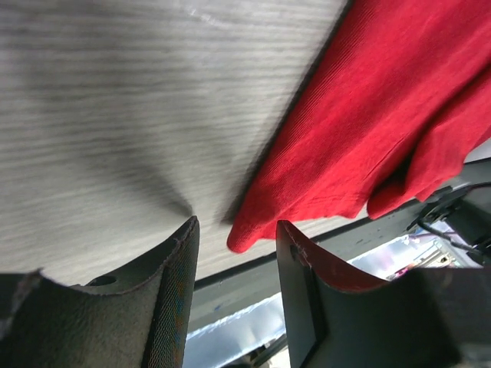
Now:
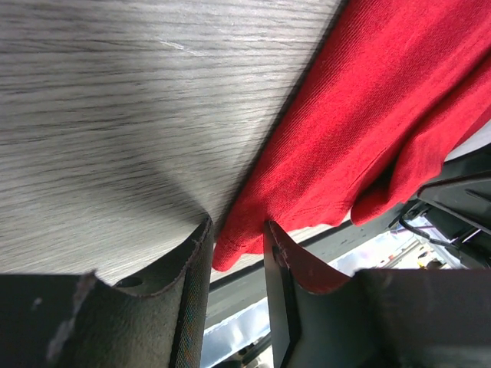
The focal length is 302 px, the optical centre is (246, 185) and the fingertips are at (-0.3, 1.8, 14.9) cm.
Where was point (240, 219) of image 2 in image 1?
[257, 199]
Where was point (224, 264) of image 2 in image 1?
[241, 245]
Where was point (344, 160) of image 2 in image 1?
[360, 146]
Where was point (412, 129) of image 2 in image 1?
[430, 119]
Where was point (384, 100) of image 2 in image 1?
[401, 84]
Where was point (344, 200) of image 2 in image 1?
[360, 192]
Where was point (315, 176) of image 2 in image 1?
[331, 159]
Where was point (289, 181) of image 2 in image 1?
[306, 162]
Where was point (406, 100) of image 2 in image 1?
[423, 85]
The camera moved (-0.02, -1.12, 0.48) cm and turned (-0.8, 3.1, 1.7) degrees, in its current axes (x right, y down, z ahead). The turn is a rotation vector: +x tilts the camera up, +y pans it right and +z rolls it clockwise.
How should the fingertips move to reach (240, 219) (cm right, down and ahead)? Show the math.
Match in image 1: (257, 199)
Lens distortion: small
Without the rotation = (257, 199) rotated by (0.8, -3.1, -1.7) degrees = (241, 195)
Shift in y = 195 − 219 = -24 px
Pixels from centre = 195 − 185 = 10 px
Depth = (focal length × move down − pixels from centre × move ahead) / shift = (302 × (-1.12) − 10 × 0.48) / (-24) = (-338.24 − 4.8) / (-24) = -343.04 / (-24) = 14.3 cm
Right of the camera = (x − centre x) × depth / focal length = (240 − 246) × 14.3 / 302 = -0.3 cm
Down from the camera = (y − centre y) × depth / focal length = (219 − 185) × 14.3 / 302 = 1.6 cm
From the fingertips = (right, down, depth) − fingertips = (-0.3, 1.6, 14.3) − (-0.3, 1.8, 14.9) = (0.0, -0.2, -0.6) cm
Between the fingers? yes
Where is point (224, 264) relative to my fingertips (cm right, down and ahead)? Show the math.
Match in image 1: (241, 245)
Lens distortion: small
Without the rotation = (241, 245) rotated by (0.8, -3.1, -1.7) degrees = (226, 241)
Shift in y = 241 − 264 = -23 px
Pixels from centre = 241 − 185 = 56 px
Depth = (focal length × move down − pixels from centre × move ahead) / shift = (302 × (-1.12) − 56 × 0.48) / (-23) = (-338.24 − 26.88) / (-23) = -365.12 / (-23) = 15.9 cm
Right of the camera = (x − centre x) × depth / focal length = (224 − 246) × 15.9 / 302 = -1.2 cm
Down from the camera = (y − centre y) × depth / focal length = (264 − 185) × 15.9 / 302 = 4.2 cm
From the fingertips = (right, down, depth) − fingertips = (-1.2, 4.2, 15.9) − (-0.3, 1.8, 14.9) = (-0.9, 2.4, 1.0) cm
Between the fingers? no
